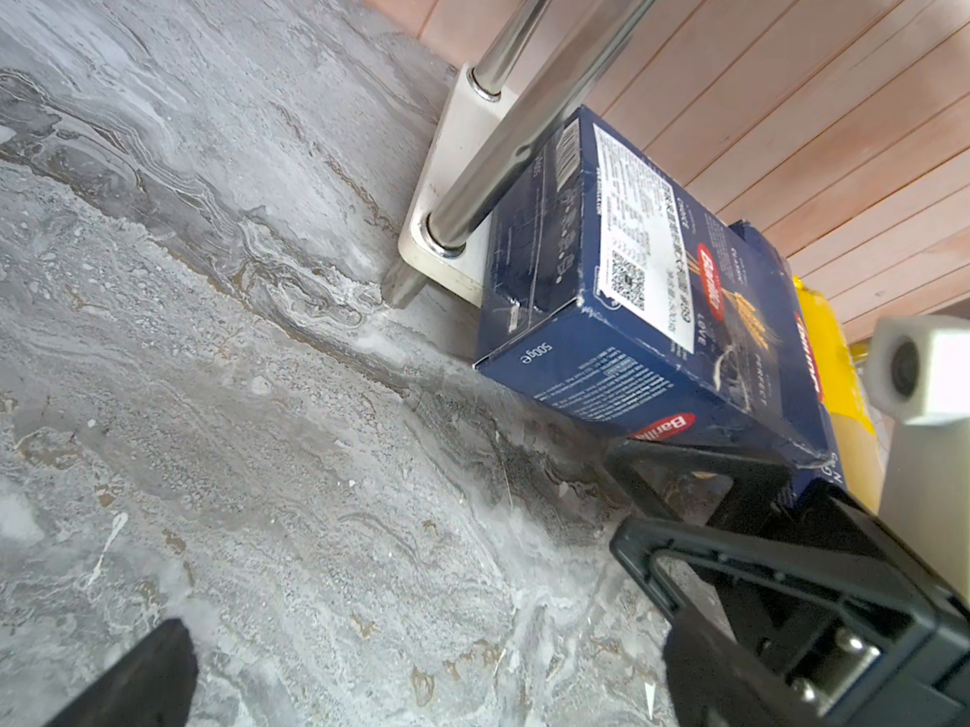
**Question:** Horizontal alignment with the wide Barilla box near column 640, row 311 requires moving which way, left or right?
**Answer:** With respect to the fingers, the wide Barilla box near column 640, row 311 is located on the right.

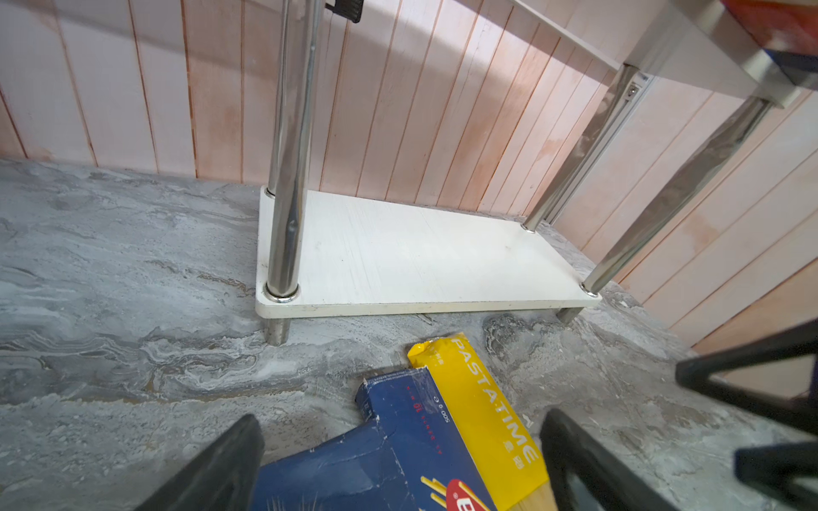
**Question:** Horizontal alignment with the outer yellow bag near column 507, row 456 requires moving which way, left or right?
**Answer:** With respect to the fingers, the outer yellow bag near column 507, row 456 is located on the right.

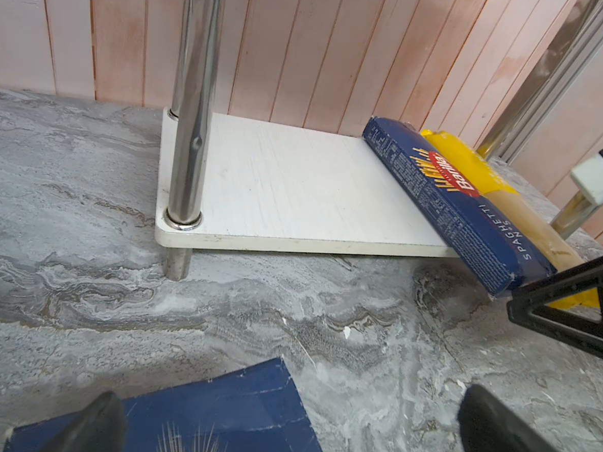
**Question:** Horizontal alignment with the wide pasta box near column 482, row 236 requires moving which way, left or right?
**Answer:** With respect to the fingers, the wide pasta box near column 482, row 236 is located on the right.

